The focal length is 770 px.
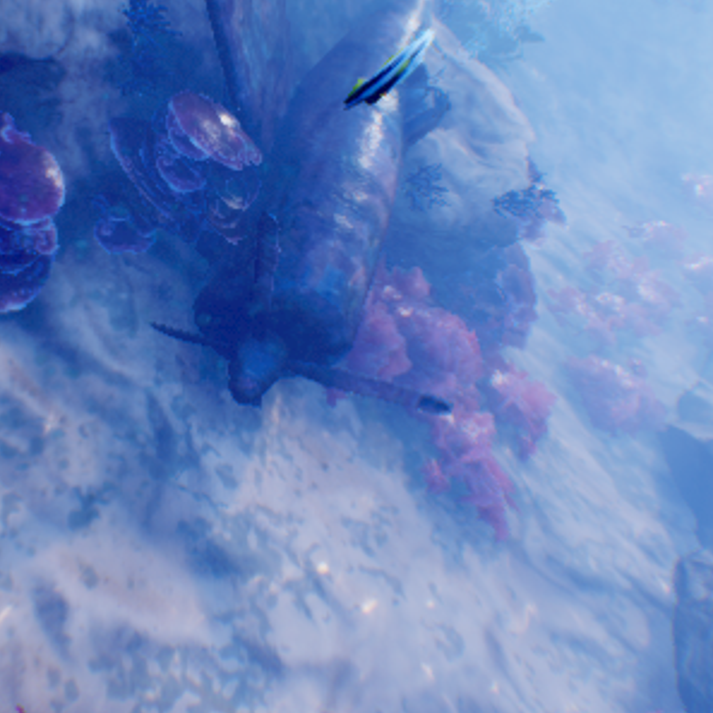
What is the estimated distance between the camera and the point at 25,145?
5.45 metres

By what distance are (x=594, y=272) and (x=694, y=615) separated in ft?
27.2

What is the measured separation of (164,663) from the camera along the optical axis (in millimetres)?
6004

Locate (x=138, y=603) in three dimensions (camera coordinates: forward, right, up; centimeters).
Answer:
(602, -167, -180)

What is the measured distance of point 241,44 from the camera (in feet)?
23.1

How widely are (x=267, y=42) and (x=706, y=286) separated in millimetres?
14223

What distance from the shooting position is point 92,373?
21.2 ft

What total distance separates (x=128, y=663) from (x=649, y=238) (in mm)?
16599

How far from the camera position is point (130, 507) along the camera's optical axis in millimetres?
6310

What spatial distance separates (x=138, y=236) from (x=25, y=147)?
1.71 meters

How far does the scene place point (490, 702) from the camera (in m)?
8.52

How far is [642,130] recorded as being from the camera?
70.8 feet

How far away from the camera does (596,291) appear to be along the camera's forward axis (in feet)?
53.5

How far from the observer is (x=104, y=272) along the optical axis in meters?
6.89

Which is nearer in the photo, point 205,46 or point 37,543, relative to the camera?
point 37,543

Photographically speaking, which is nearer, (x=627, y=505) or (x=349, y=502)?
(x=349, y=502)

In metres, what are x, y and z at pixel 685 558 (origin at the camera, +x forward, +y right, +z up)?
(12.00, 4.22, -2.49)

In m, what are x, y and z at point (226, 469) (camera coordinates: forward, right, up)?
(7.28, -1.22, -0.98)

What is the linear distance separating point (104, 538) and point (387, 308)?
16.2 ft

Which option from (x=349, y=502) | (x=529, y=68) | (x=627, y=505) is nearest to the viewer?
(x=349, y=502)

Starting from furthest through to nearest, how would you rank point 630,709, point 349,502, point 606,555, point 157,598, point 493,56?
point 493,56 > point 606,555 > point 630,709 > point 349,502 > point 157,598

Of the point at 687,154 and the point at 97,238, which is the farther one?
the point at 687,154

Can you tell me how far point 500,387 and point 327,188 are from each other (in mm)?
4766
